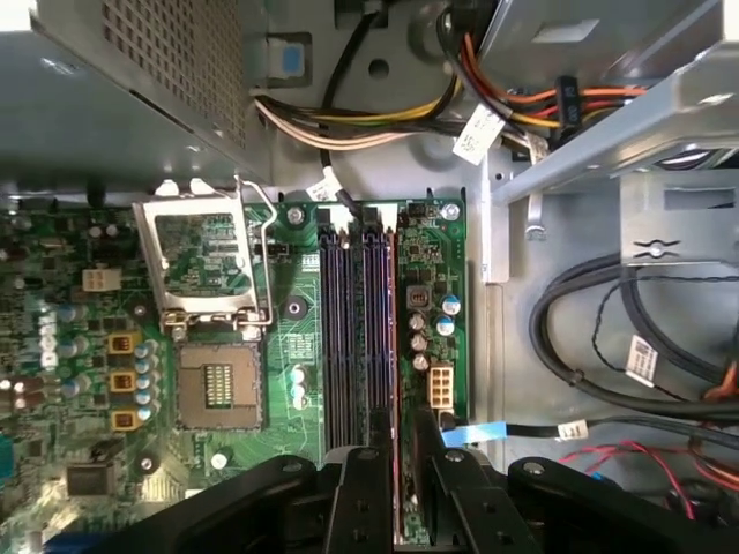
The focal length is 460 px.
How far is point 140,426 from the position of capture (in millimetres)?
222

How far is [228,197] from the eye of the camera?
7.47 inches

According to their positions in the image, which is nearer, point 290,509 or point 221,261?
point 290,509

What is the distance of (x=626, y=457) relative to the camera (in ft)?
0.730

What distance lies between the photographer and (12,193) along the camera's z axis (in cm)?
21.7

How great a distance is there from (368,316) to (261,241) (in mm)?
60

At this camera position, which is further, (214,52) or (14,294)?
(14,294)

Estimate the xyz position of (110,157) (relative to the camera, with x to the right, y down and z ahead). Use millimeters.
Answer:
(-89, -43, 155)

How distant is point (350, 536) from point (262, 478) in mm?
28

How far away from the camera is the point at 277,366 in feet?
0.714

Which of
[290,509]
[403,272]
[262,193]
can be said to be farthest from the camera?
[403,272]

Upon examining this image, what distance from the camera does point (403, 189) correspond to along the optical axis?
22.3 centimetres

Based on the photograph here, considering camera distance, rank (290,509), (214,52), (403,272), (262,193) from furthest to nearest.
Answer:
(403,272), (262,193), (214,52), (290,509)

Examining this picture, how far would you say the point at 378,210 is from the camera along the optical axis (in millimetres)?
195

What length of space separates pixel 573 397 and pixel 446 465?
0.468ft

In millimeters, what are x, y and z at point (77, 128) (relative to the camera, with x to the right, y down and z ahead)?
(-79, -42, 122)

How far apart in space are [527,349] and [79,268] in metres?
0.223

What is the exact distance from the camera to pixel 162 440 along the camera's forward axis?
221mm

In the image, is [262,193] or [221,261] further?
[221,261]

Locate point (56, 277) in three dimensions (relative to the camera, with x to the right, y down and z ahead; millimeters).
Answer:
(-152, -2, 218)

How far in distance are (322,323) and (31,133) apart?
0.416 ft

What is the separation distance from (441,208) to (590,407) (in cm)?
12.2

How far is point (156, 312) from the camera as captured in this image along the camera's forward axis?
0.218 m
